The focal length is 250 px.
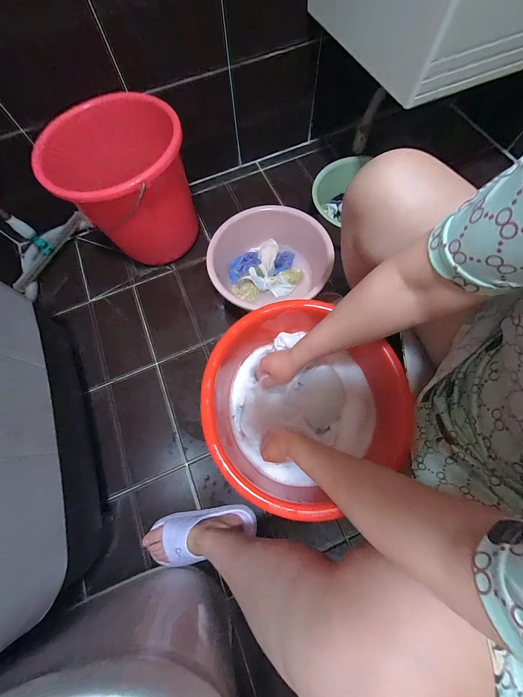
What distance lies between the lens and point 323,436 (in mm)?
489

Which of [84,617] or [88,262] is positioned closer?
[84,617]

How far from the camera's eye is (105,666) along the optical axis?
0.268 metres

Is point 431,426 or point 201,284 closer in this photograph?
point 431,426

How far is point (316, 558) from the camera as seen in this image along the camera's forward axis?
31.8cm

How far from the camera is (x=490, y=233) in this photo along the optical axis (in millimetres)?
214

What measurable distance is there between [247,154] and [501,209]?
1547mm

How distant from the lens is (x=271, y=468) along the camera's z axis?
0.495 metres

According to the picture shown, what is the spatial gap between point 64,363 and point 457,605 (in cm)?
89.7

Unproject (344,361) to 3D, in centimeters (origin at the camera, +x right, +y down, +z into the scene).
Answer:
(17.5, 2.9, 53.2)

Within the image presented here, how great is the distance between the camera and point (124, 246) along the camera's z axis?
795mm

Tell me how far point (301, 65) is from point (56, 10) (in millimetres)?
856

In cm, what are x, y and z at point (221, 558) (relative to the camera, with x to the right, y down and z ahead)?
(-7.4, 38.6, 46.1)

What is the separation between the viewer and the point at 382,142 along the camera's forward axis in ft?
3.142

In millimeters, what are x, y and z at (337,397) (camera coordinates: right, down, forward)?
(154, 100, 513)

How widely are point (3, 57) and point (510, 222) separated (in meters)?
1.073

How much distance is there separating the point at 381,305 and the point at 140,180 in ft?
1.977

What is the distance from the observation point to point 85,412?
0.706 metres

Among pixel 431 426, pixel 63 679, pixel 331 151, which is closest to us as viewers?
pixel 63 679

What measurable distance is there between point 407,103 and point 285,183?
59.8cm

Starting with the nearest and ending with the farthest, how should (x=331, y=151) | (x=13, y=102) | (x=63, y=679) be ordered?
(x=63, y=679), (x=13, y=102), (x=331, y=151)

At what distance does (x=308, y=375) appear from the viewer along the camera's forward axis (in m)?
0.528
